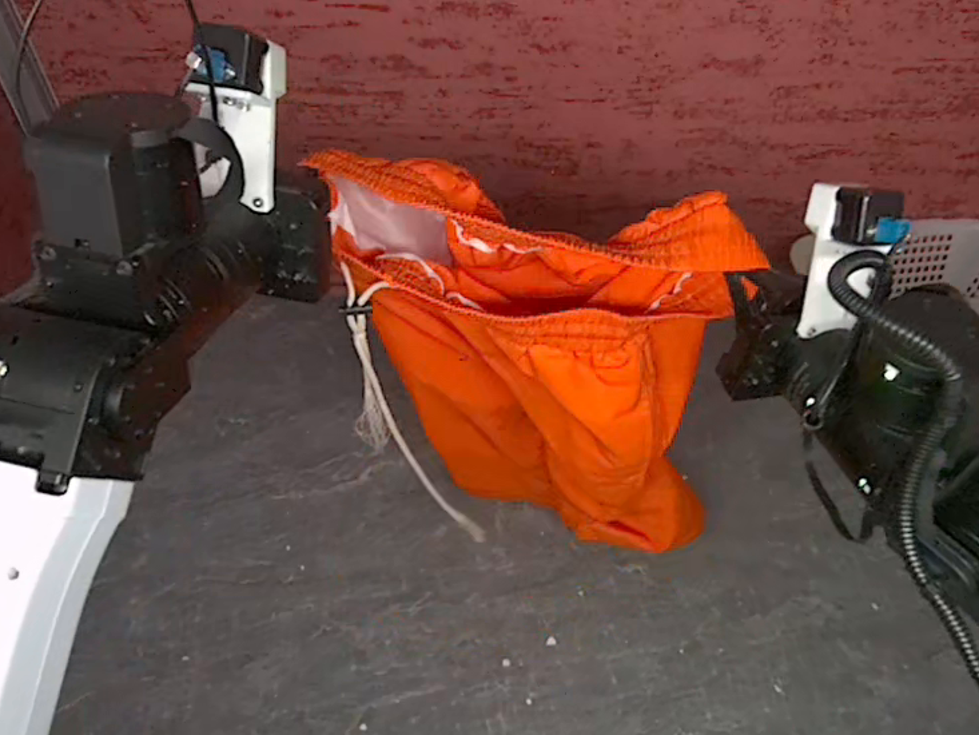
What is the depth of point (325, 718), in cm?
89.0
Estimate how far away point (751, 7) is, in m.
0.965
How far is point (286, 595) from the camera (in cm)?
97.8
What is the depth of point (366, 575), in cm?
97.7
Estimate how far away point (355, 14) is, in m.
0.972
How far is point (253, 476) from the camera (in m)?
1.061
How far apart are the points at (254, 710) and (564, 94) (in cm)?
69.3
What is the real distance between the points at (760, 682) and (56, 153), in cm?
76.1
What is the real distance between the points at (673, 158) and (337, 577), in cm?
59.1
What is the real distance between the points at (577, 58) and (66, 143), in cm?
69.3
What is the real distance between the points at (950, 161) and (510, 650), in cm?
74.3
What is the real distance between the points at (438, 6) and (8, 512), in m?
0.726
